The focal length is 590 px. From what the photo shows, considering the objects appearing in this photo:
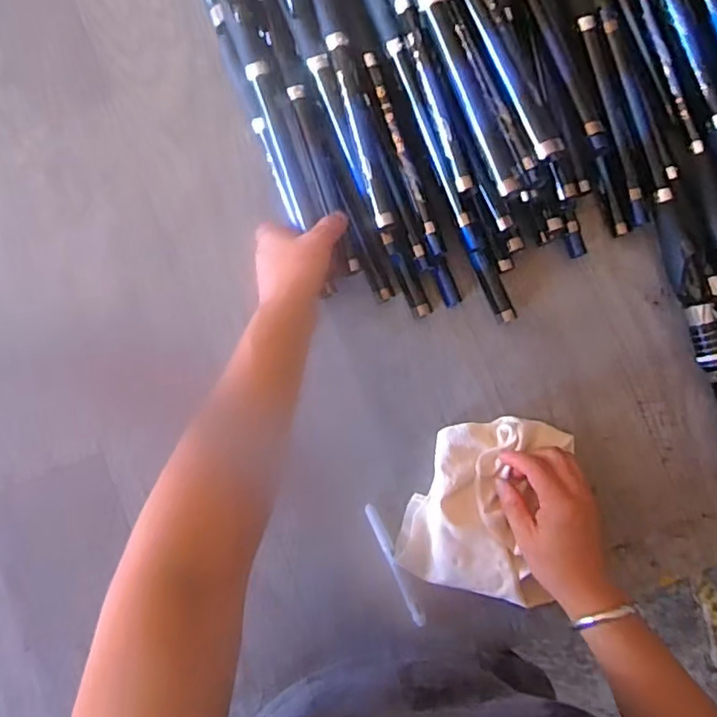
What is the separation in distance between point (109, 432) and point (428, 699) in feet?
1.215

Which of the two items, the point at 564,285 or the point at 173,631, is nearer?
the point at 173,631

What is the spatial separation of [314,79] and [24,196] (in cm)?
30.6

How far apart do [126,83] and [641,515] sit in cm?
65.7

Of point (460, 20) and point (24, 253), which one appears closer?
point (460, 20)

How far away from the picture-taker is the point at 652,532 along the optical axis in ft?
1.846

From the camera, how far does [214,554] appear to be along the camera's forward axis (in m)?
0.349

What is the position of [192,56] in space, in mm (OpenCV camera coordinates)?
(-166, -301, 586)

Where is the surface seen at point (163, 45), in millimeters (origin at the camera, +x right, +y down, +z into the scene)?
(-195, -312, 586)

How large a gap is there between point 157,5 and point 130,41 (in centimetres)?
4.6

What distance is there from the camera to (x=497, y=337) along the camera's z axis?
0.575 m

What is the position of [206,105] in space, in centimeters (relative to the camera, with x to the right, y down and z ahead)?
(-15.1, -25.1, 58.3)

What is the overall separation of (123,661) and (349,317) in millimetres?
345

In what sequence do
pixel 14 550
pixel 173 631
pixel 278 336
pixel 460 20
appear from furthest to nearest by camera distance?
pixel 14 550 > pixel 460 20 > pixel 278 336 > pixel 173 631

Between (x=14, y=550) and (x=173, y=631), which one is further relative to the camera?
(x=14, y=550)

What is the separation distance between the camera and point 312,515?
0.557 meters

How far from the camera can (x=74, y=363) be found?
0.565 m

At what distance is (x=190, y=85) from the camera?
22.97 inches

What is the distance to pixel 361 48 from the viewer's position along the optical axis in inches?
21.50

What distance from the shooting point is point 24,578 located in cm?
54.4

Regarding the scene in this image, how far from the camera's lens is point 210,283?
0.572m

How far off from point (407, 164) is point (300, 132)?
0.333 feet

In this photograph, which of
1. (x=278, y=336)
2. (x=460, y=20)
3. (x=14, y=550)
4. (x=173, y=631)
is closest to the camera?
(x=173, y=631)
